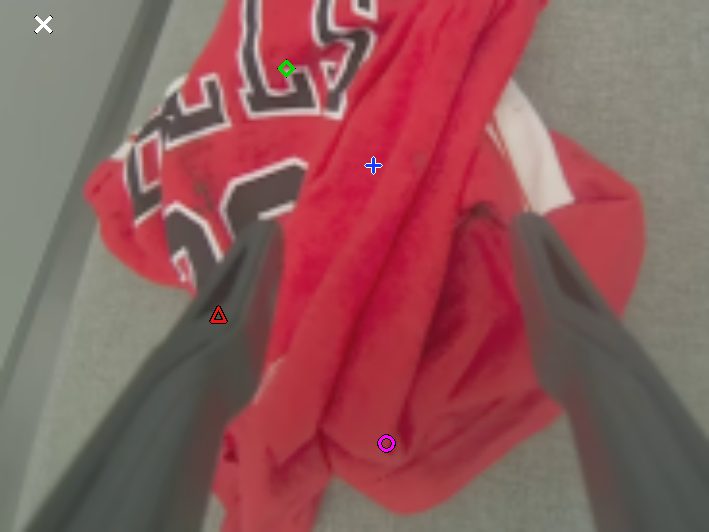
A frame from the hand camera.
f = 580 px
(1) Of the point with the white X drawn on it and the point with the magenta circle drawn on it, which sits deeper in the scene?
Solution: the point with the white X drawn on it
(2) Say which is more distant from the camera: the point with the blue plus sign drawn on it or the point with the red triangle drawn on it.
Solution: the point with the blue plus sign drawn on it
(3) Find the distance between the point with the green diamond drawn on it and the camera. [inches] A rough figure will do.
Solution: approx. 8in
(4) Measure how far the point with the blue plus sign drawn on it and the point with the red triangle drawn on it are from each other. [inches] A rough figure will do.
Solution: approx. 4in
